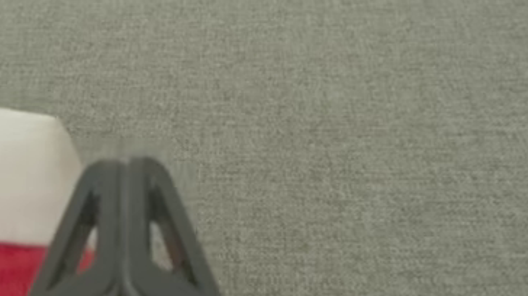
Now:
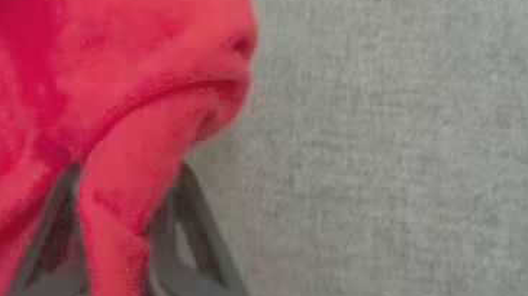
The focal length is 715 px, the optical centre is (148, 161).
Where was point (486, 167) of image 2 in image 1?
[301, 210]
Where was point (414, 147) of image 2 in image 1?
[247, 200]
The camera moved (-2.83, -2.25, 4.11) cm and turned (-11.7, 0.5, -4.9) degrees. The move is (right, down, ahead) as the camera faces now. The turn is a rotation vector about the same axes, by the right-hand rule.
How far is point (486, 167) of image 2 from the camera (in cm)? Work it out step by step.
Same point in image 1: (301, 210)
Lens distortion: small
Corrected for the turn = (301, 210) rotated by (11.7, -0.5, 4.9) degrees = (297, 76)
Shift in x = 297 − 486 = -189 px
Pixels from centre = 297 − 148 = 149 px
Depth = (focal length × move right − pixels from centre × move ahead) ÷ shift = (715 × (-2.83) − 149 × 4.11) ÷ (-189) = (-2023.45 − 612.39) ÷ (-189) = -2635.84 ÷ (-189) = 13.9 cm
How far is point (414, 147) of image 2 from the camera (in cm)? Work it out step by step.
Same point in image 1: (247, 200)
Lens distortion: small
Corrected for the turn = (247, 200) rotated by (11.7, -0.5, 4.9) degrees = (244, 62)
Shift in x = 244 − 414 = -170 px
Pixels from centre = 244 − 148 = 96 px
Depth = (focal length × move right − pixels from centre × move ahead) ÷ shift = (715 × (-2.83) − 96 × 4.11) ÷ (-170) = (-2023.45 − 394.56) ÷ (-170) = -2418.01 ÷ (-170) = 14.2 cm
